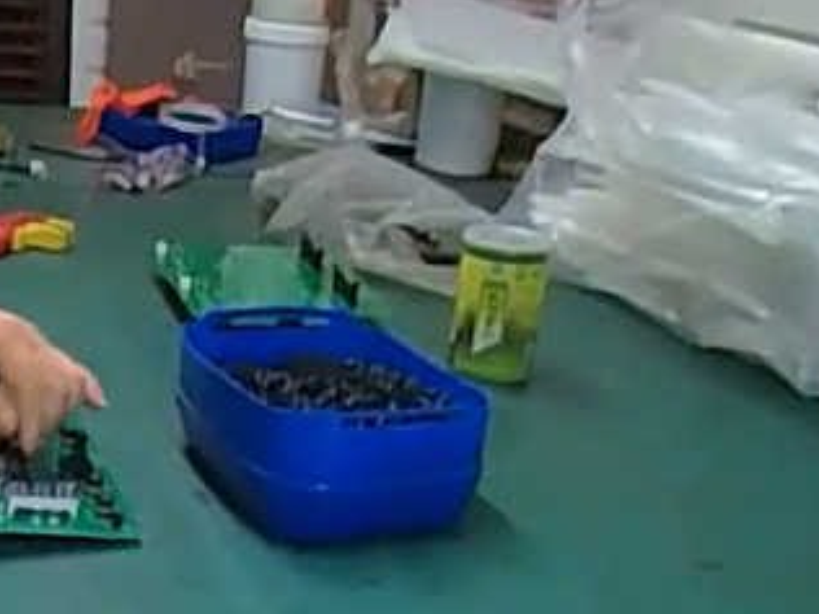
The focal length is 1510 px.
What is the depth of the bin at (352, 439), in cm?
97.1
